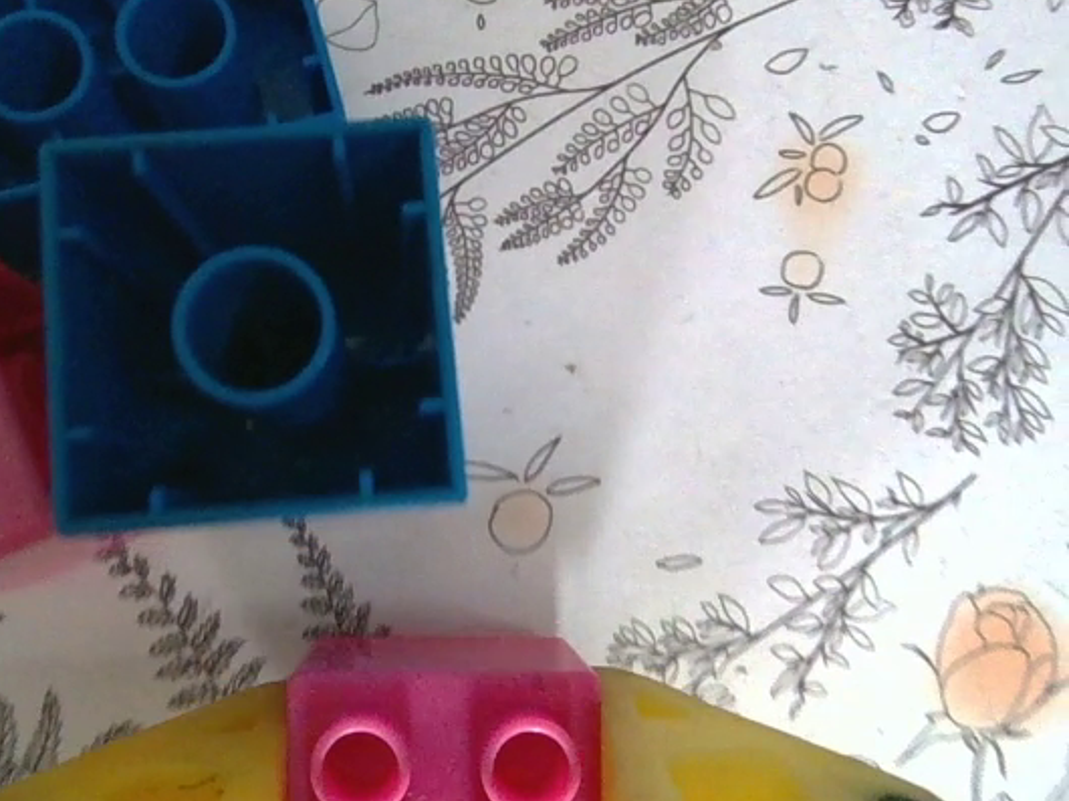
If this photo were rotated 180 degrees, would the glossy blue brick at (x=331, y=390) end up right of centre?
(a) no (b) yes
b
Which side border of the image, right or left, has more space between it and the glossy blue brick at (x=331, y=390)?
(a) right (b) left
a
